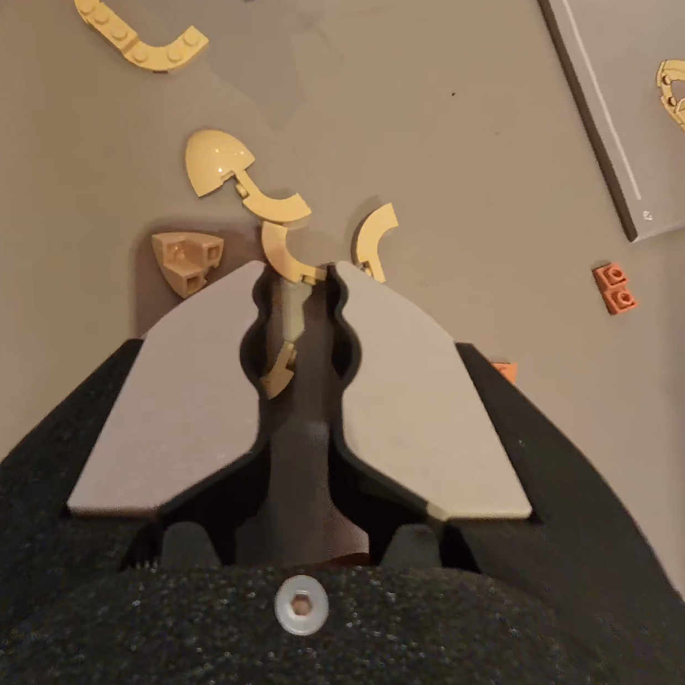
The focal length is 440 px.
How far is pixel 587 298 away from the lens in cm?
16.1

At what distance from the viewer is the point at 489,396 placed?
8.7 cm

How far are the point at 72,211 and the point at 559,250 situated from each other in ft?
0.542

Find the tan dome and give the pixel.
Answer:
[215,165]

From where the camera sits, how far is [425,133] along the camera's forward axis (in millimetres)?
152

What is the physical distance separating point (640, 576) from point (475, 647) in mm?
27

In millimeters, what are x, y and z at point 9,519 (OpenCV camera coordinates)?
(-46, 24, 60)

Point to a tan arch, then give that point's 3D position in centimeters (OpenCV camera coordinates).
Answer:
(278, 208), at (-2.1, -4.4, 13.9)

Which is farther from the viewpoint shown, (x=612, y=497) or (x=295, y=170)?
(x=295, y=170)

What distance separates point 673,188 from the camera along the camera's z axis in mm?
163

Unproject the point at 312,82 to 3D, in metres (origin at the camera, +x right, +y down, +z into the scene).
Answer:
(-0.011, -0.091, 0.146)

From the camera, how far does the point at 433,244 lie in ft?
0.501

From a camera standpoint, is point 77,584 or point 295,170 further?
point 295,170

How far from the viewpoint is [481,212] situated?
0.510 ft

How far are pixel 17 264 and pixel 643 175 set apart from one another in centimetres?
21.3

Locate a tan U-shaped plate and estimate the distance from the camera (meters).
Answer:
[113,27], 0.129 meters

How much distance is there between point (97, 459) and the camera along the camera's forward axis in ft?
0.224

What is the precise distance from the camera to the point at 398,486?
70mm

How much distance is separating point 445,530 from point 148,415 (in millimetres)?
51

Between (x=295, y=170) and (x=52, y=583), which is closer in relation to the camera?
(x=52, y=583)
